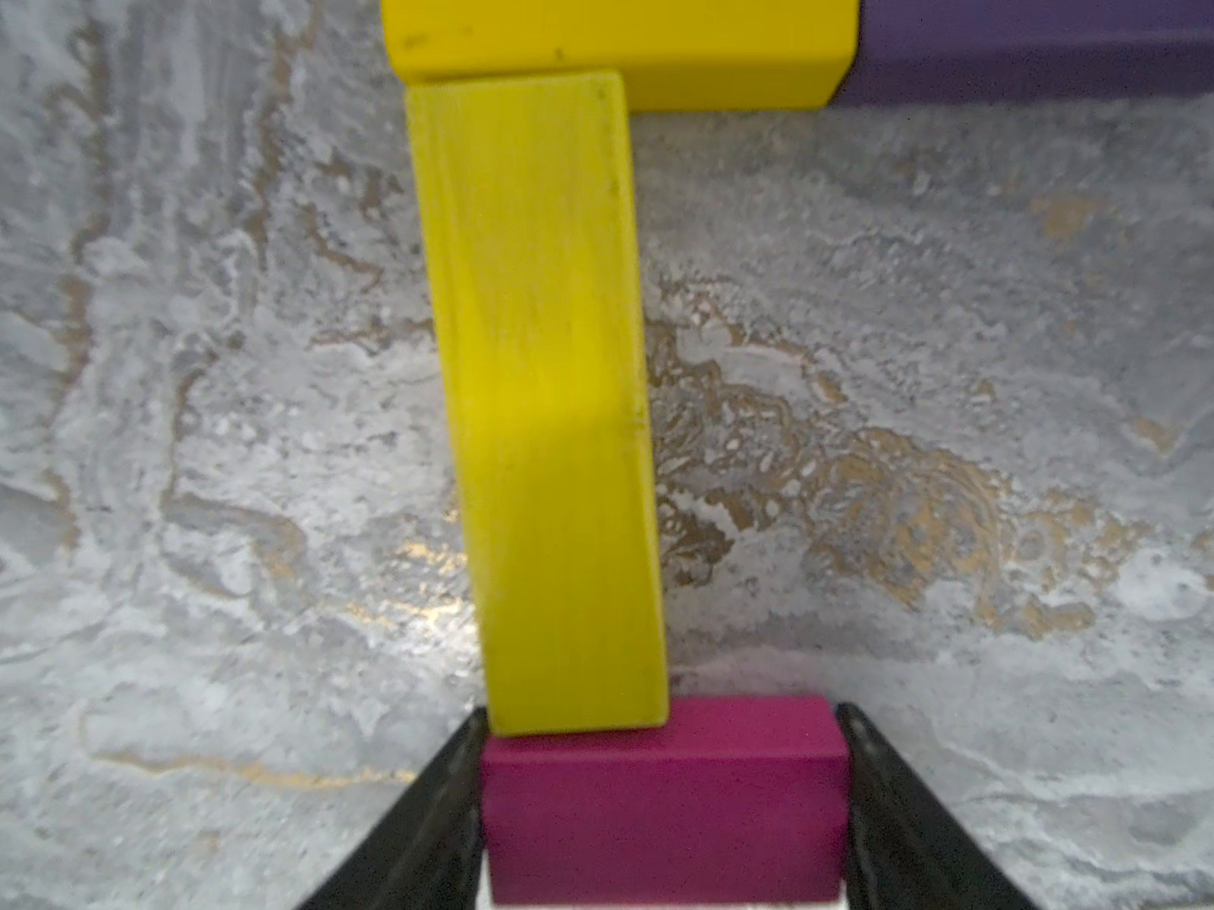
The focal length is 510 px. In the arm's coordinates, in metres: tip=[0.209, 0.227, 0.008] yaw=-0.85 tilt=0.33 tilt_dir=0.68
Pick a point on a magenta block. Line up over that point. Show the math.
Magenta block: at (663, 794)
Where the gripper would land: (672, 735)
Offset right in the picture ≈ -0.002 m
Offset up in the picture ≈ 0.001 m
Picture right, in the arm's axes = (cos(yaw), sin(yaw)) = (cos(-0.85), sin(-0.85)) = (0.660, -0.751)
Picture up, in the arm's axes = (-sin(yaw), cos(yaw)) = (0.751, 0.660)
Move = offset right × picture right + offset up × picture up = -0.002 × (0.660, -0.751) + 0.001 × (0.751, 0.660) = (-0.001, 0.002) m
Goal = tip + move = (0.209, 0.227) + (-0.001, 0.002) = (0.208, 0.229) m
Length of the move = √((-0.001)² + 0.002²) = 0.002 m
Lined up before the move (within 0.02 m)? 0.002 < 0.02, so yes
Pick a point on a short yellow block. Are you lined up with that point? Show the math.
Short yellow block: at (618, 47)
Where the gripper would land: (672, 735)
Offset right in the picture ≈ -0.009 m
Offset up in the picture ≈ 0.102 m
Picture right, in the arm's axes = (cos(yaw), sin(yaw)) = (cos(-0.85), sin(-0.85)) = (0.660, -0.751)
Picture up, in the arm's axes = (-sin(yaw), cos(yaw)) = (0.751, 0.660)
Move = offset right × picture right + offset up × picture up = -0.009 × (0.660, -0.751) + 0.102 × (0.751, 0.660) = (0.071, 0.074) m
Goal = tip + move = (0.209, 0.227) + (0.071, 0.074) = (0.280, 0.301) m
Length of the move = √(0.071² + 0.074²) = 0.103 m
Lined up (within 0.02 m)? 0.103 ≥ 0.02, so no
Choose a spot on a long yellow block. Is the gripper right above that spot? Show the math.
Long yellow block: at (545, 396)
Where the gripper would land: (672, 735)
Offset right in the picture ≈ -0.019 m
Offset up in the picture ≈ 0.060 m
Picture right, in the arm's axes = (cos(yaw), sin(yaw)) = (cos(-0.85), sin(-0.85)) = (0.660, -0.751)
Picture up, in the arm's axes = (-sin(yaw), cos(yaw)) = (0.751, 0.660)
Move = offset right × picture right + offset up × picture up = -0.019 × (0.660, -0.751) + 0.060 × (0.751, 0.660) = (0.033, 0.054) m
Goal = tip + move = (0.209, 0.227) + (0.033, 0.054) = (0.242, 0.281) m
Length of the move = √(0.033² + 0.054²) = 0.063 m
Lined up (within 0.02 m)? 0.063 ≥ 0.02, so no
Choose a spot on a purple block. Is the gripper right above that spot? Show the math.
Purple block: at (1069, 47)
Where the gripper would land: (672, 735)
Offset right in the picture ≈ 0.051 m
Offset up in the picture ≈ 0.103 m
Picture right, in the arm's axes = (cos(yaw), sin(yaw)) = (cos(-0.85), sin(-0.85)) = (0.660, -0.751)
Picture up, in the arm's axes = (-sin(yaw), cos(yaw)) = (0.751, 0.660)
Move = offset right × picture right + offset up × picture up = 0.051 × (0.660, -0.751) + 0.103 × (0.751, 0.660) = (0.111, 0.030) m
Goal = tip + move = (0.209, 0.227) + (0.111, 0.030) = (0.320, 0.257) m
Length of the move = √(0.111² + 0.030²) = 0.115 m
Lined up (within 0.02 m)? 0.115 ≥ 0.02, so no
